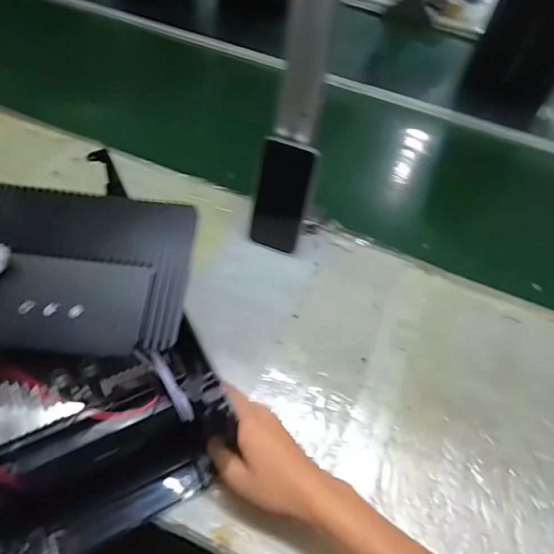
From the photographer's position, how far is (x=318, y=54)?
1.490ft

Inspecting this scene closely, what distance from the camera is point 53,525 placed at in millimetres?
382

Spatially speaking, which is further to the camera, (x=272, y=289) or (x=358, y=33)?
(x=358, y=33)

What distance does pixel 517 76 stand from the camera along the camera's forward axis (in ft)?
3.226

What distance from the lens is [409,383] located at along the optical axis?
504 mm

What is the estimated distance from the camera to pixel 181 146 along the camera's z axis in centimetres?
123.4

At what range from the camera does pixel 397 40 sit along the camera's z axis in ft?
3.995

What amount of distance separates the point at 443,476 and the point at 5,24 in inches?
92.23

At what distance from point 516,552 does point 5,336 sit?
0.478 metres

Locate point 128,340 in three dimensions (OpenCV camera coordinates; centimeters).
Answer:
(-11.0, 4.7, 33.4)

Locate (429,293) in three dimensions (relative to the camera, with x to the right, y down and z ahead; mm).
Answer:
(198, 21, 583)

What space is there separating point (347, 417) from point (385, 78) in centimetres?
109.7

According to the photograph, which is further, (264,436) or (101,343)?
(264,436)

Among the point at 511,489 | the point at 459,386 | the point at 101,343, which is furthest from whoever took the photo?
the point at 459,386

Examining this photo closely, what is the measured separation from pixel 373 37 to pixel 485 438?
113.5 cm

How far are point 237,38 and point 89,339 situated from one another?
1143mm

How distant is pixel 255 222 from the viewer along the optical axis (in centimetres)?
60.2

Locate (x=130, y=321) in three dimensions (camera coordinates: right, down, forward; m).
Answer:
(-0.110, 0.034, 0.339)

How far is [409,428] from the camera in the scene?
0.472m

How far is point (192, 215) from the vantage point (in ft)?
1.278

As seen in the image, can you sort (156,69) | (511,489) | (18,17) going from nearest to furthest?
(511,489) < (156,69) < (18,17)

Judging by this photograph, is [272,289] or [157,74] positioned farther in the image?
[157,74]

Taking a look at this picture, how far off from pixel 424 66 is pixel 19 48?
180.2 centimetres
